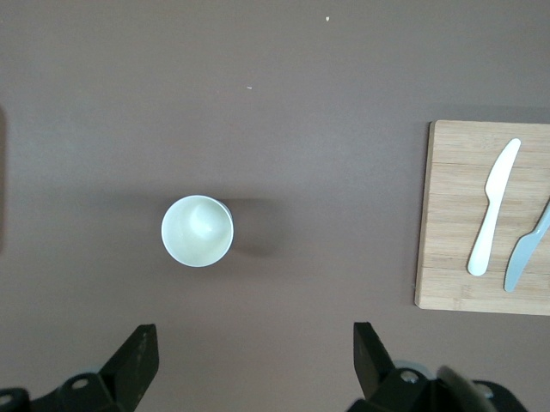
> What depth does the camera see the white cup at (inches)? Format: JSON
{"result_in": 16.7}
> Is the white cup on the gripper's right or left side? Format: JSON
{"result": "left"}
